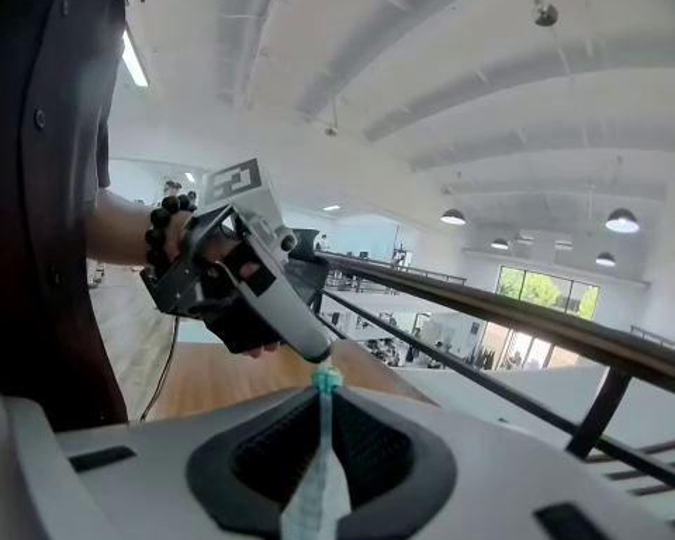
| depth at point (304, 114) (centimeters) | 356 |
| point (426, 110) observed depth (centimeters) | 304 |
| point (343, 124) range from camera (centimeters) | 403 |
